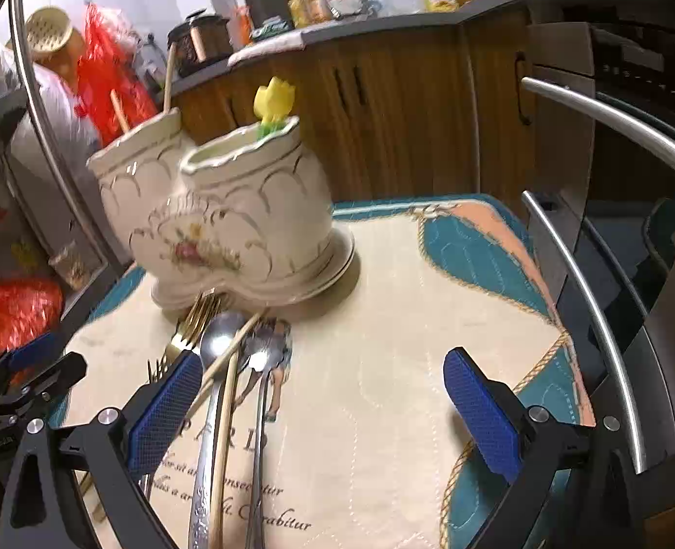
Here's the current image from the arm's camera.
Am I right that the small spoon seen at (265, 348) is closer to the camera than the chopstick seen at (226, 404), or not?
no
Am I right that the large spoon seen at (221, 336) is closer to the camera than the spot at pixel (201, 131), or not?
yes
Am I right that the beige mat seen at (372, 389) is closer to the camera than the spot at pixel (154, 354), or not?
yes
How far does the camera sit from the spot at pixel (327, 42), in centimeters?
about 74.2 centimeters
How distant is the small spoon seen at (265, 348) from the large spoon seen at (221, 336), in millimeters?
about 35 millimeters
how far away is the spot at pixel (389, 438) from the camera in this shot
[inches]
about 5.0 inches
